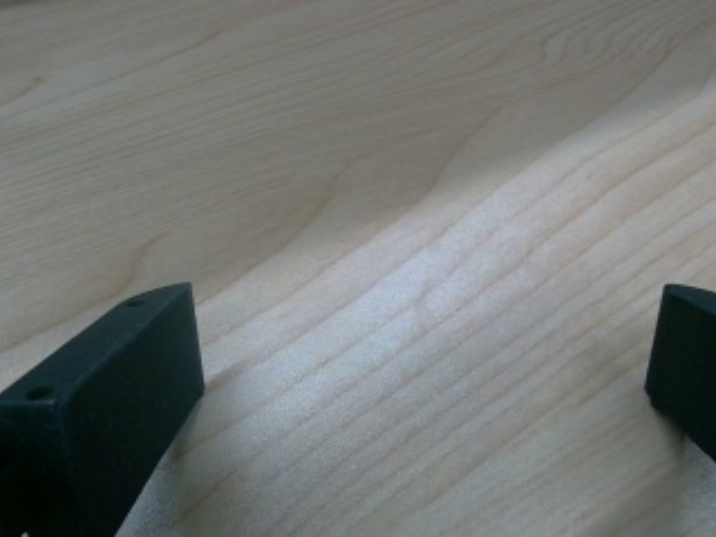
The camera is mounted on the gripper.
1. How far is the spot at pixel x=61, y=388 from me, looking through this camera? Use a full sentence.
Measured from the camera, the spot at pixel x=61, y=388 is 0.065 metres away.
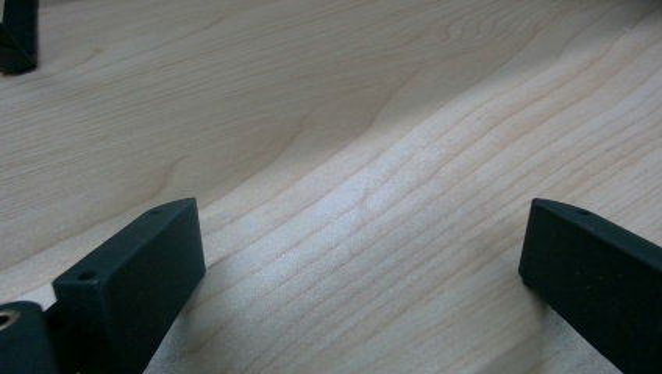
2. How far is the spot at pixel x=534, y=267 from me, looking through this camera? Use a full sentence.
Measured from the camera, the spot at pixel x=534, y=267 is 0.094 metres away.
